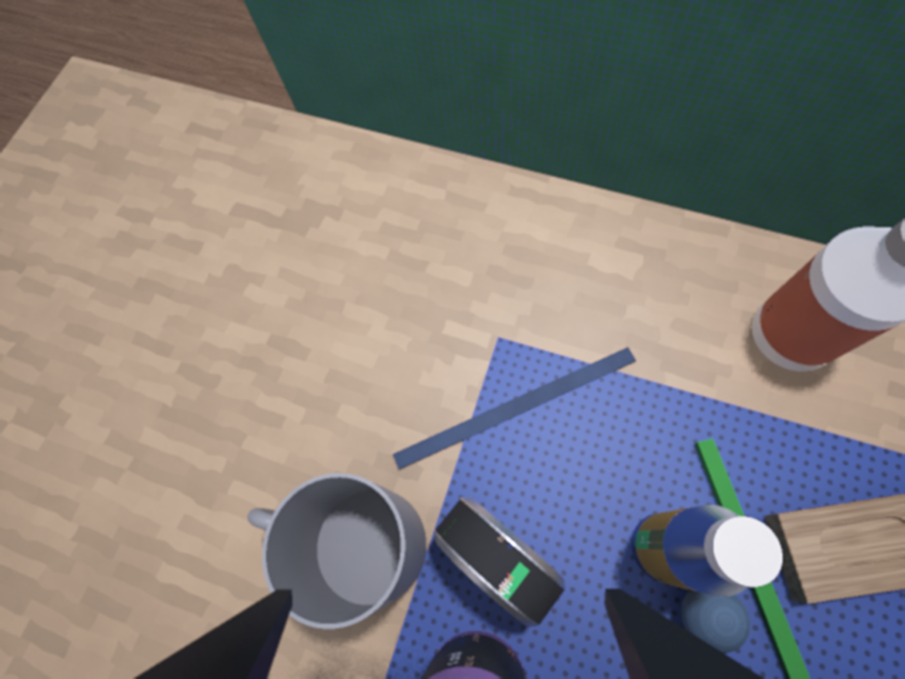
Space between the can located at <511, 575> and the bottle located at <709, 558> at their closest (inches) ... 2.1 in
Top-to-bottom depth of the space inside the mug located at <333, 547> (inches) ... 3.6 in
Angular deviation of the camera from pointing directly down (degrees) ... 21°
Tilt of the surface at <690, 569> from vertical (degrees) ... 20°
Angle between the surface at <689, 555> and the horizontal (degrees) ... 70°
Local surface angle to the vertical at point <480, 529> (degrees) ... 64°
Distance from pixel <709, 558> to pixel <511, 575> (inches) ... 4.2 in
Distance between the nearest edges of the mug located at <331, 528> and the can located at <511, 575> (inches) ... 0.4 in
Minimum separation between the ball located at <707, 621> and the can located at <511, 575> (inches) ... 3.1 in
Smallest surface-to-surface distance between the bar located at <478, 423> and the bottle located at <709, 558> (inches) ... 4.1 in
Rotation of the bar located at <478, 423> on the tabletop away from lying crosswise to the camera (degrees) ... 24°
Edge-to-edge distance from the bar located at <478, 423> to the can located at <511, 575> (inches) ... 2.0 in
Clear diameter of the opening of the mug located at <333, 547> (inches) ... 3.1 in
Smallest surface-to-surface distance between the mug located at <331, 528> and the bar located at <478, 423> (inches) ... 0.7 in
